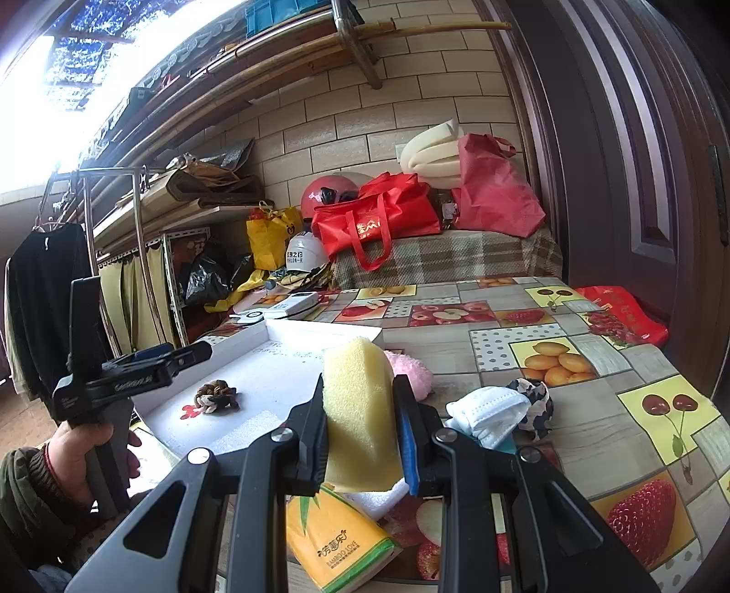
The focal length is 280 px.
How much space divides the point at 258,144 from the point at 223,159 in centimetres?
25.7

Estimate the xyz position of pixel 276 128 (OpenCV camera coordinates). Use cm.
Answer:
(-42.6, -90.5, 115.8)

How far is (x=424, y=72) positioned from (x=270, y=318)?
1227 mm

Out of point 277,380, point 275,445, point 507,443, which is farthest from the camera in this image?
point 277,380

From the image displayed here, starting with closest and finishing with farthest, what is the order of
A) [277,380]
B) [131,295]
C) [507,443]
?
[507,443]
[277,380]
[131,295]

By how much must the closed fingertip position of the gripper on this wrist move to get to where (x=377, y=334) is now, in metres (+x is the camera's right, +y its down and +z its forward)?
(0.020, -0.001, 0.260)

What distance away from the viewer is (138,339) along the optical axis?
1.232 m

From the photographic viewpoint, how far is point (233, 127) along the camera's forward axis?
1.204 metres

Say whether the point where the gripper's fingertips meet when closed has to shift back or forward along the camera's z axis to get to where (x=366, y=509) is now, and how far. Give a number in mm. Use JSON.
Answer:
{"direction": "forward", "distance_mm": 22}

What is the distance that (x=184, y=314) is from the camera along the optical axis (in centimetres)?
111.7

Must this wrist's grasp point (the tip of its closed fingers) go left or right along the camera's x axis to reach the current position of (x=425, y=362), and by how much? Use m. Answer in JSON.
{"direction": "right", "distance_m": 0.086}

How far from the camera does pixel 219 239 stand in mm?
1326

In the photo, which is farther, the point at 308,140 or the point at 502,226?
the point at 308,140

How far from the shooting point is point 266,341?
20.19 inches

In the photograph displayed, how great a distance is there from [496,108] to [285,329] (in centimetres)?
121.5

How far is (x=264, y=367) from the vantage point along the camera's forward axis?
412 mm

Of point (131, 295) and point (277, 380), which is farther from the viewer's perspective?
point (131, 295)

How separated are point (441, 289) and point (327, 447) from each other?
0.647 metres

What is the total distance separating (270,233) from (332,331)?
77.8cm

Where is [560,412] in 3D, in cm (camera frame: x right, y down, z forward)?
(19.8, 10.3, 21.6)

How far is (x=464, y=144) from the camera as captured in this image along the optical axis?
696 millimetres

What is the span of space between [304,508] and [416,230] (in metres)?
0.825

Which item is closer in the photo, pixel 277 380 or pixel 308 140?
pixel 277 380

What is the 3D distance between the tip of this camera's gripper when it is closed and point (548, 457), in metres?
0.182

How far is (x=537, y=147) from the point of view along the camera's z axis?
2.295 ft

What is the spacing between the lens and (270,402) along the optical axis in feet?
1.050

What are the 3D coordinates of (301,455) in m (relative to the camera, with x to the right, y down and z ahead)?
(-0.017, 0.042, 0.072)
